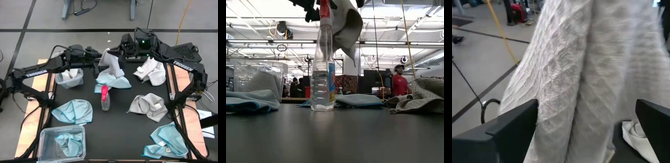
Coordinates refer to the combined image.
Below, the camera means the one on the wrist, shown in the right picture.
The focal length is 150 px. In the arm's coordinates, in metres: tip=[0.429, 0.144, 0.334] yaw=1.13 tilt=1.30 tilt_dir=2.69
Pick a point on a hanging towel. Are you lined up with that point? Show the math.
Hanging towel: pixel (591, 68)
Going straight down, the gripper lands at: (588, 108)
Error right in the picture ≈ 0.000 m
Error up in the picture ≈ 0.003 m
Picture right, in the arm's axes = (cos(yaw), sin(yaw)) = (cos(1.13), sin(1.13)) = (0.427, 0.904)
Picture up, in the arm's axes = (-sin(yaw), cos(yaw)) = (-0.904, 0.427)
Move = error right × picture right + error up × picture up = 0.000 × (0.427, 0.904) + 0.003 × (-0.904, 0.427) = (-0.003, 0.001) m
Goal = tip + move = (0.429, 0.144) + (-0.003, 0.001) = (0.426, 0.145) m
Distance to move = √((-0.003)² + 0.001²) = 0.003 m
Lined up (within 0.02 m)? 0.003 < 0.02, so yes
